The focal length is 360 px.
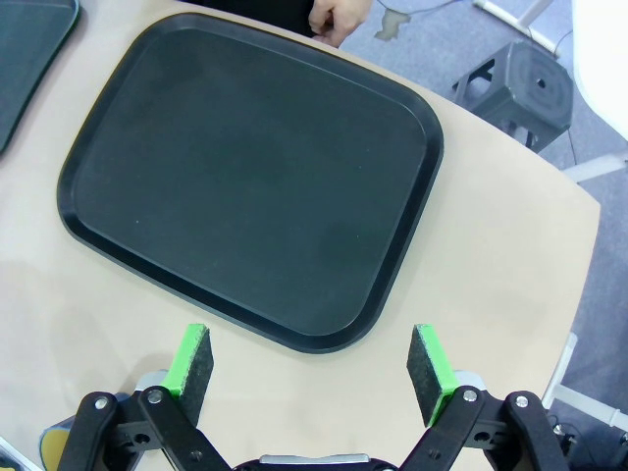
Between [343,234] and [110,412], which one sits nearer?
[110,412]

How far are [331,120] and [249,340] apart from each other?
0.218 meters

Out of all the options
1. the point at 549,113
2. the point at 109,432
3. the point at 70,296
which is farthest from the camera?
the point at 549,113

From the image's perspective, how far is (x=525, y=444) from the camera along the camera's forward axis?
74 millimetres

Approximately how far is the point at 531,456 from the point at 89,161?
40.1 centimetres

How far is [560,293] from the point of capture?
33.2 centimetres

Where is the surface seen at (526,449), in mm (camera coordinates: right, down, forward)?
(58, 56, 73)

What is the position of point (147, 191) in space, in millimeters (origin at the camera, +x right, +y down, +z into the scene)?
(-159, -51, 310)

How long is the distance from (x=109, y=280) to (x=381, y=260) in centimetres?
26.3

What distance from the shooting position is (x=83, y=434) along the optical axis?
0.071 metres

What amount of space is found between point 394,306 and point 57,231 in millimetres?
355

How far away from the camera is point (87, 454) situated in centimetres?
6.5

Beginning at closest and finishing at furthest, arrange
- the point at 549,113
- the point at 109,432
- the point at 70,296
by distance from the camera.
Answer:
the point at 109,432 → the point at 70,296 → the point at 549,113

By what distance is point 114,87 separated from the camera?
1.011 feet

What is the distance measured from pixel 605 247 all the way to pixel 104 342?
6.152 feet

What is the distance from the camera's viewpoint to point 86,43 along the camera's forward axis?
0.317 meters

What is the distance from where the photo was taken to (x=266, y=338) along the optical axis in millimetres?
299

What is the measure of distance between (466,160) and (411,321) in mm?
171

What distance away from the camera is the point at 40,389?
29.5cm

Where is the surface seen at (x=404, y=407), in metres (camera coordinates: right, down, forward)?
(0.088, 0.159, 0.315)

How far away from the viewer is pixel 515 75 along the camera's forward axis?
845mm

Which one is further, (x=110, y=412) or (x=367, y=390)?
(x=367, y=390)

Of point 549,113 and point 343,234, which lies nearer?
point 343,234
